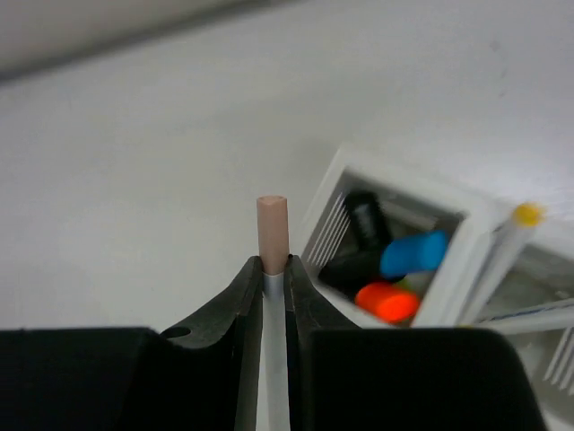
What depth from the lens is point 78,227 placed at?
42.5 centimetres

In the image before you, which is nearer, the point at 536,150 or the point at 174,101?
the point at 536,150

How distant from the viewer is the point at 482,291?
177 millimetres

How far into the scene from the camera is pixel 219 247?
365mm

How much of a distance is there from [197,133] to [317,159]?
0.476 feet

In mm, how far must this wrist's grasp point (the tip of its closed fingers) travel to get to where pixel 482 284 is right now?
108

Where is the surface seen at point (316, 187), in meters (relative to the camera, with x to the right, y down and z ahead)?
(0.027, -0.030, 0.348)

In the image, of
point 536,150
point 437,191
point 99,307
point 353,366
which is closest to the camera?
point 353,366

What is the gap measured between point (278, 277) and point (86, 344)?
105mm

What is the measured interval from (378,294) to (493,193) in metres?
0.177

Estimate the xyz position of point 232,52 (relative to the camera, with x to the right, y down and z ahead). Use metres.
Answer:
(-0.065, -0.193, 0.412)

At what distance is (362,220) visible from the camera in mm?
220

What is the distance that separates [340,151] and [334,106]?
6.53 inches

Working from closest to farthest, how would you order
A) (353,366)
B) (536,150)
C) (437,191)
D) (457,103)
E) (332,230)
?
1. (353,366)
2. (437,191)
3. (332,230)
4. (536,150)
5. (457,103)

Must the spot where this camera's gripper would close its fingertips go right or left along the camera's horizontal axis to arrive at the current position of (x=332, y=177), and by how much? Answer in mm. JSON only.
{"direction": "right", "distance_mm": 31}

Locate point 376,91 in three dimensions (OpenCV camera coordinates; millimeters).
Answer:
(87, -126, 351)

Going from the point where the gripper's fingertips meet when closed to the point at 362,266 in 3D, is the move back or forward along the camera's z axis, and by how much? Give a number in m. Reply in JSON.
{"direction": "forward", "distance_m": 0.062}

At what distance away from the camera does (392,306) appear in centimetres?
18.8

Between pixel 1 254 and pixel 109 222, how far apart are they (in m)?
0.172

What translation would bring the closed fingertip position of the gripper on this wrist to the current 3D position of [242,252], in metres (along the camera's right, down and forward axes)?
(-0.041, 0.016, 0.208)

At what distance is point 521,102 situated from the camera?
0.310 metres

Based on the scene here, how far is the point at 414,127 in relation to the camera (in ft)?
1.090

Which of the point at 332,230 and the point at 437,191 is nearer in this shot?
the point at 437,191

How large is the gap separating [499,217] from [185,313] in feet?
0.973

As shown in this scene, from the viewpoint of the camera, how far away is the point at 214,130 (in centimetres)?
39.6

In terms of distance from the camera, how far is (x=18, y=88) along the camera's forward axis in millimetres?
512
